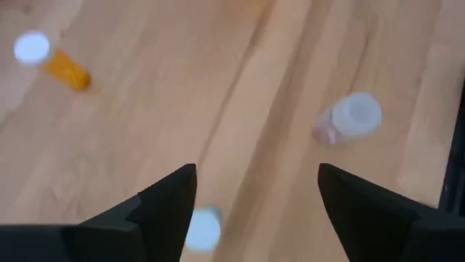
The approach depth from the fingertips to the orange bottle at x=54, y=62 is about 10.2 cm.
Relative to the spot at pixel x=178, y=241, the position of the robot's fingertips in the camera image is higher.
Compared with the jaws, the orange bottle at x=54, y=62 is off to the left.
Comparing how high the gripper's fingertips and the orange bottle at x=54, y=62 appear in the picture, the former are lower.
